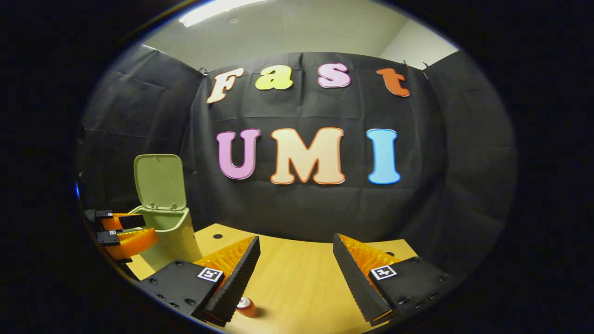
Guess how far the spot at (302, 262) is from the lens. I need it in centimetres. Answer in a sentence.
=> The range from the camera to the spot at (302, 262) is 53.0cm.
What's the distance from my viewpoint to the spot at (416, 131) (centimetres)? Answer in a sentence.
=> The depth of the spot at (416, 131) is 52.7cm.
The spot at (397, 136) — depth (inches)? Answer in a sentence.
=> Seen from the camera, the spot at (397, 136) lies at a depth of 22.1in.
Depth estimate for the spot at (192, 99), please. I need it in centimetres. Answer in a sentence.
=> Measured from the camera, the spot at (192, 99) is 86.4cm away.
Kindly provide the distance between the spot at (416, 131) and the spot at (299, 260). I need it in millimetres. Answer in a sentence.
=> The distance from the spot at (416, 131) to the spot at (299, 260) is 871mm.
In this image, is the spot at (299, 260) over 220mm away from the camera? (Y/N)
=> Y
